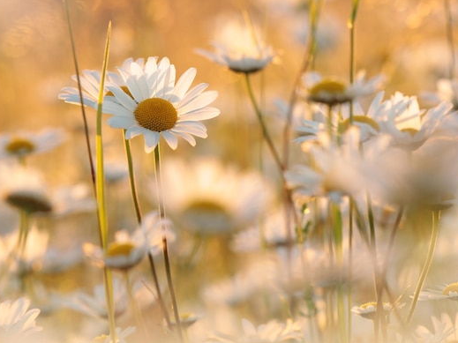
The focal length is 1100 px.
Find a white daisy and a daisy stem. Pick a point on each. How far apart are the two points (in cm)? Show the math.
White daisy: at (160, 104), depth ≈ 40.8 cm
Daisy stem: at (139, 222), depth ≈ 38.8 cm
Offset across the image ≈ 4.3 cm
Depth offset = 40.8 − 38.8 = 2.0 cm
Straight-line distance = √(offset across the image² + depth offset²) = √(4.3² + 2.0²) = 4.7 cm
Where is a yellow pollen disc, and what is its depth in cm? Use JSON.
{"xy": [156, 115], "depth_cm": 40.4}
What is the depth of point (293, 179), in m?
0.368
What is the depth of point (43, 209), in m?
0.596
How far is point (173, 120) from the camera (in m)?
0.409
